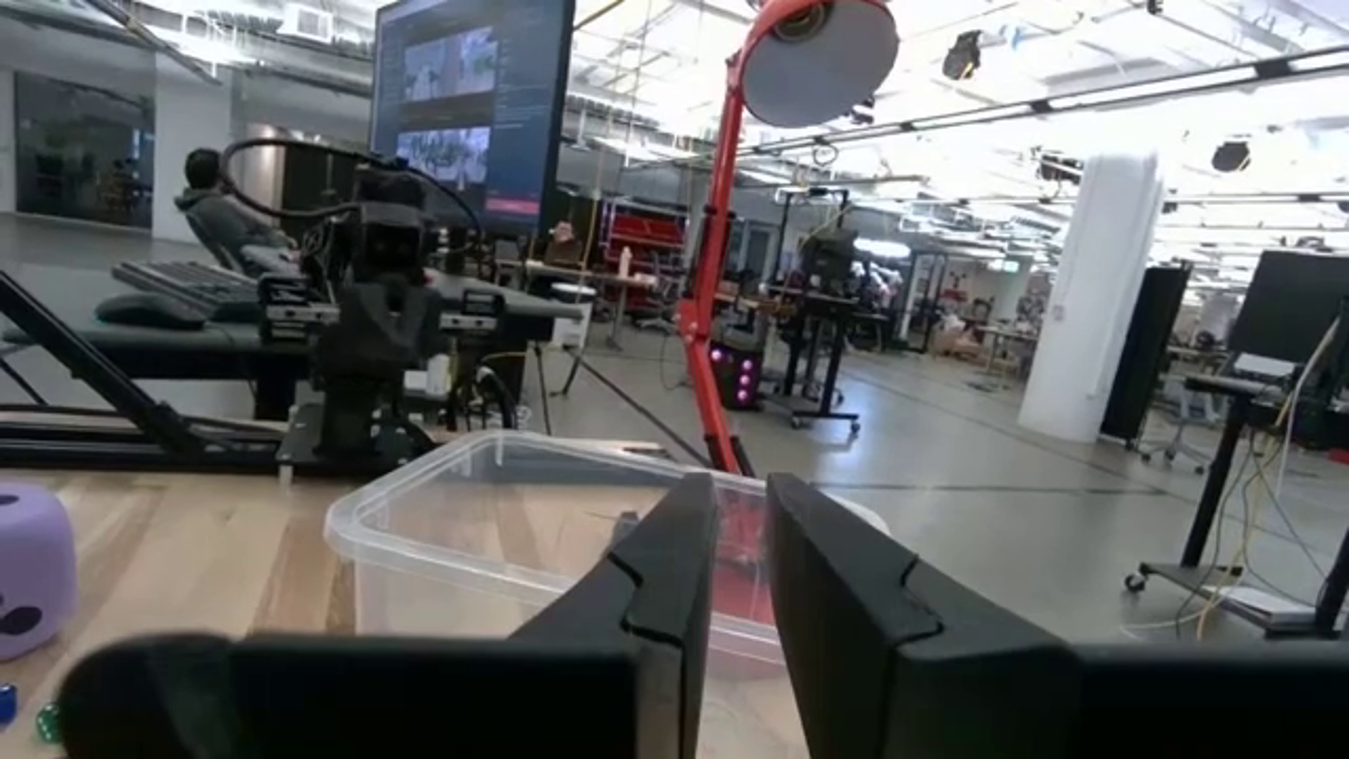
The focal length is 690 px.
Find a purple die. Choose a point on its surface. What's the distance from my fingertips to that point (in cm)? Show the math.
Where the fingertips would meet: pixel (741, 499), depth ≈ 10.9 cm
Purple die: pixel (34, 519), depth ≈ 37.3 cm
Ahead = object depth - fingertip depth = 37.3 - 10.9 = 26.4 cm
Right of the fingertips ≈ -36.2 cm
Down from the fingertips ≈ 5.7 cm
Total distance = sqrt(ahead^2 + right^2 + down^2) = sqrt(26.4^2 + (-36.2)^2 + 5.7^2) = 45.2 cm
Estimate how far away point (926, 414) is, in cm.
589.8
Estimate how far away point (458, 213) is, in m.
1.168
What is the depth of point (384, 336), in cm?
51.8
